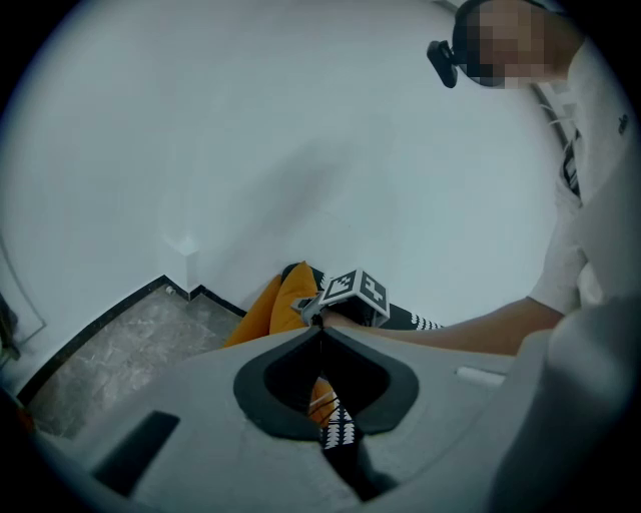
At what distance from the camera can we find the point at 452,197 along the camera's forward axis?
0.59 m

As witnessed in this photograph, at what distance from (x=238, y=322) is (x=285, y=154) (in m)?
1.09

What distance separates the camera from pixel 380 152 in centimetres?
56.9

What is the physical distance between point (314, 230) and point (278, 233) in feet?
0.61

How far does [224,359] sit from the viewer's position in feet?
0.19

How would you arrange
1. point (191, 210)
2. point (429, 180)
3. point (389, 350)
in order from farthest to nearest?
point (191, 210) > point (429, 180) > point (389, 350)

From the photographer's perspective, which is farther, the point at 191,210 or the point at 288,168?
the point at 191,210

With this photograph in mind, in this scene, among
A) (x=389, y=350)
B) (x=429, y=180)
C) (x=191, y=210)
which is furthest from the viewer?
(x=191, y=210)

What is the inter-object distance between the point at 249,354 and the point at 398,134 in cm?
83.8

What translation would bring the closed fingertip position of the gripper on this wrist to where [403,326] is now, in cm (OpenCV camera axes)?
(47.2, 37.1, 67.2)

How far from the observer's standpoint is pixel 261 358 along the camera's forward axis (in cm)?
6.4

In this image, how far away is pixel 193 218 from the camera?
0.75 meters

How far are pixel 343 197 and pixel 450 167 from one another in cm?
57.1

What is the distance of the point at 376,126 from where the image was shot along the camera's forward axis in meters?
0.52

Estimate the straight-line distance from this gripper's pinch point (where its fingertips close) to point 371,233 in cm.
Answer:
65.4

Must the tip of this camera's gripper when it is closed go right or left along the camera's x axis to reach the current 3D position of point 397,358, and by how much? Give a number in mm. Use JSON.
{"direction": "right", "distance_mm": 30}

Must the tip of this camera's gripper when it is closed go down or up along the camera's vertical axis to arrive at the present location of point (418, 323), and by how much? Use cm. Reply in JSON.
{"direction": "down", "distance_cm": 37.7}

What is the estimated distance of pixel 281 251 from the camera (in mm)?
775

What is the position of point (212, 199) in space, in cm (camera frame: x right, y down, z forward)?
(-60.4, -30.3, 70.3)

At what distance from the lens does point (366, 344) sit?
0.08 meters

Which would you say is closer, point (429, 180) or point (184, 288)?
point (429, 180)

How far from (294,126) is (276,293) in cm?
76.6

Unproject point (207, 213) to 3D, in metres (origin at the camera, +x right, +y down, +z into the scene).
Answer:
(-0.660, -0.235, 0.735)

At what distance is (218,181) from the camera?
66.3 centimetres

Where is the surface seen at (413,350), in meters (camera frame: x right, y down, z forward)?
(0.049, 0.052, 0.067)

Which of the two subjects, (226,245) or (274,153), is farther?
(226,245)

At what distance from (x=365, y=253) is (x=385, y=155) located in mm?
472
